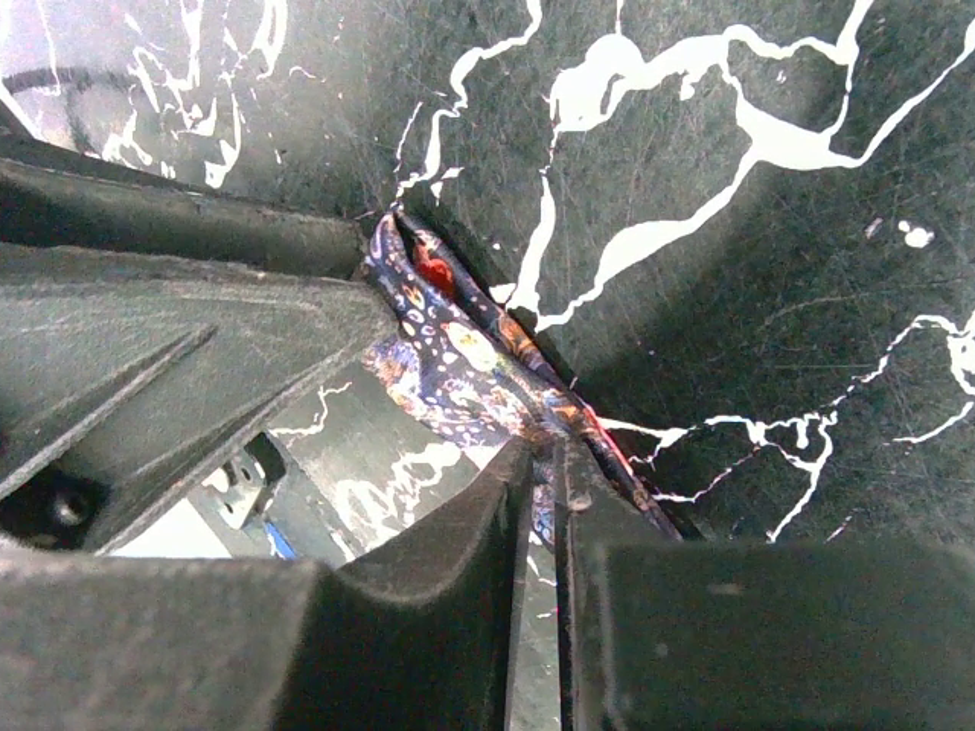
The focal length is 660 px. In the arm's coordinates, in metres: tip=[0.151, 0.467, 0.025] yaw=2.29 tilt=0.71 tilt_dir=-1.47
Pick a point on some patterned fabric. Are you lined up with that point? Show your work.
Patterned fabric: at (463, 372)
Going straight down, the gripper lands at: (544, 447)
Offset right in the image ≈ -0.019 m
Offset up in the image ≈ 0.016 m
Image right, in the arm's axes = (cos(yaw), sin(yaw)) = (cos(2.29), sin(2.29)) = (-0.659, 0.752)
Image up, in the arm's axes = (-sin(yaw), cos(yaw)) = (-0.752, -0.659)
Move = offset right · image right + offset up · image up = -0.019 · (-0.659, 0.752) + 0.016 · (-0.752, -0.659) = (0.000, -0.025) m
Goal = tip + move = (0.151, 0.467) + (0.000, -0.025) = (0.151, 0.442) m
Distance to move = √(0.000² + (-0.025)²) = 0.025 m
Lined up (within 0.02 m)? 0.025 ≥ 0.02, so no
